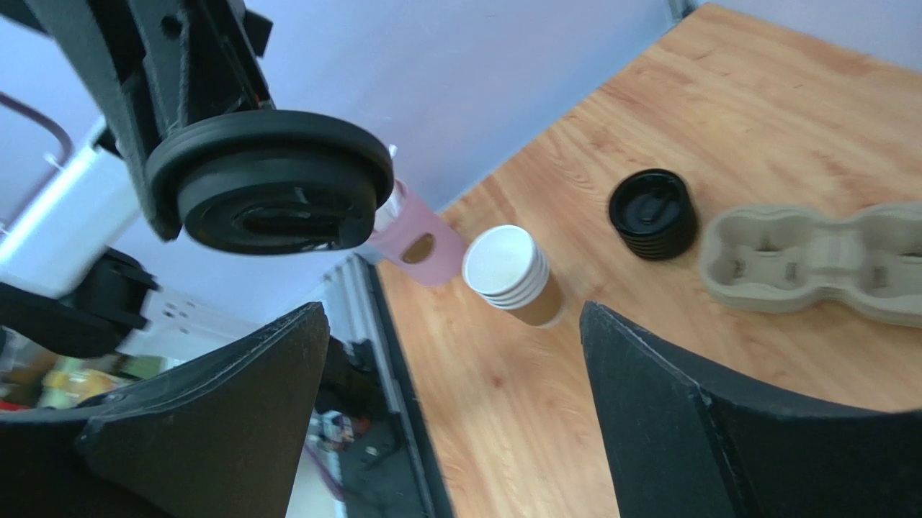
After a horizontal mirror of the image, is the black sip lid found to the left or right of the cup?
left
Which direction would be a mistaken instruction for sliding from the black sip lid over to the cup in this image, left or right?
right
